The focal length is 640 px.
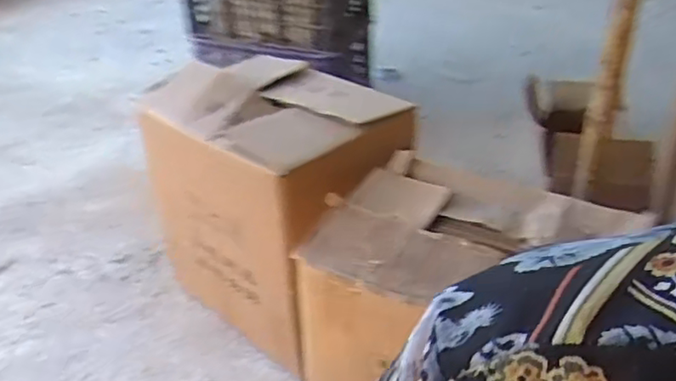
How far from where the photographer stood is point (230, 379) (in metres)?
1.15

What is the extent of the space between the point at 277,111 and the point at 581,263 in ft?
2.99

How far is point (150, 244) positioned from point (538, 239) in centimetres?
94.0

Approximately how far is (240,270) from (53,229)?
68.3 cm

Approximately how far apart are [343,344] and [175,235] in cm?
52.6

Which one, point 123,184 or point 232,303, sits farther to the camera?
point 123,184

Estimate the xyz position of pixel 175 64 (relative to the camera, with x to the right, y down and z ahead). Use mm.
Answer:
(-640, -498, 2557)

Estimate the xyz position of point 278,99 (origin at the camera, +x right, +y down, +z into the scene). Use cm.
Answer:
(-10.5, -16.0, 114.2)

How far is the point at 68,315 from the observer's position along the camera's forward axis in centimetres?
131.1

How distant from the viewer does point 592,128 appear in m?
1.23

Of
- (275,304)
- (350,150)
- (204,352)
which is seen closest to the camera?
(350,150)

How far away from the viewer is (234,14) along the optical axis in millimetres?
1795

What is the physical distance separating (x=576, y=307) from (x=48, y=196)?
67.66 inches

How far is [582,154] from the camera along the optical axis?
1.26 m

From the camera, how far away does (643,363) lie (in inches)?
5.79

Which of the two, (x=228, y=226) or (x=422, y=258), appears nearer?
(x=422, y=258)

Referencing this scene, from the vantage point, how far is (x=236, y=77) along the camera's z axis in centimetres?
115.0

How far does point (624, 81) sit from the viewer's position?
1.21m

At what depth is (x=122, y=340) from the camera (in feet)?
4.08

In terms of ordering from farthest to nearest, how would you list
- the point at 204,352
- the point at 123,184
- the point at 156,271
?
the point at 123,184 > the point at 156,271 > the point at 204,352

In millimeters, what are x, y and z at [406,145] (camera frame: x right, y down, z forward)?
(108, -72, 1023)

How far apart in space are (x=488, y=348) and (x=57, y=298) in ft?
4.46
